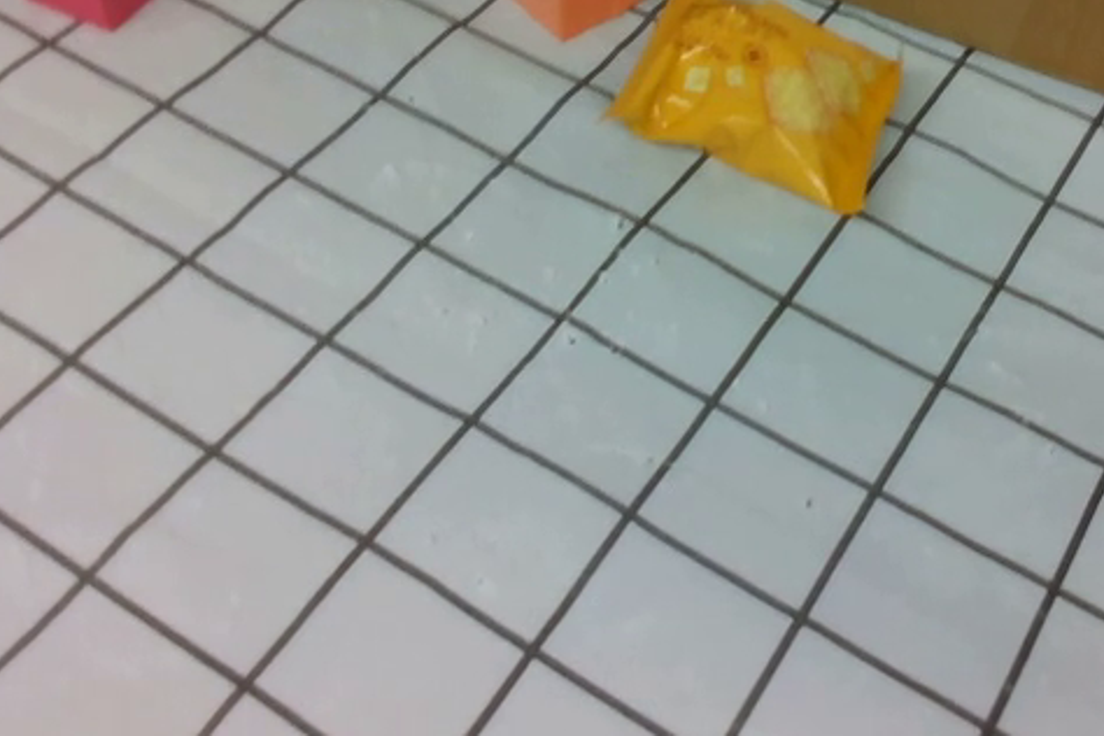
<question>If the packet near (739, 78) gets towed away from the middle of the image, which side goes last, left or right?</question>
<answer>left</answer>
<question>If the camera were level and pointing due north, would the packet near (739, 78) be toward the east or west?</question>
<answer>east</answer>
